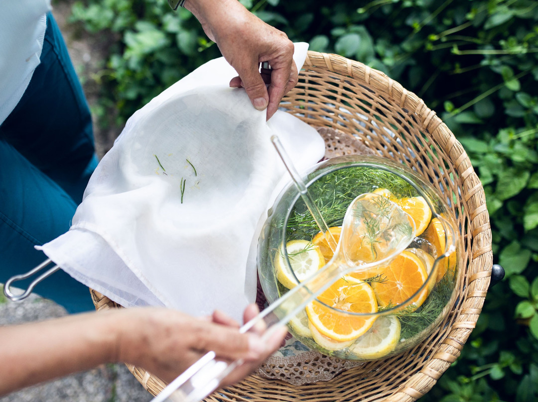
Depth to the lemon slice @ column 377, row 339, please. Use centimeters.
It's 58.5 cm away.
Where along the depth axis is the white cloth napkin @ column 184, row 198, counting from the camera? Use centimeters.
Roughly 66.5 cm.
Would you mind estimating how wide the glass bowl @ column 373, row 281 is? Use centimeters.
Just about 21.5 cm.
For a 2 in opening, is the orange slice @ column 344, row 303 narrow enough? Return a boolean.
False
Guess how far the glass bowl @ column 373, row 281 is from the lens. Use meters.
0.600 m.
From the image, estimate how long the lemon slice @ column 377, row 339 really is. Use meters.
Looks like 0.058 m.
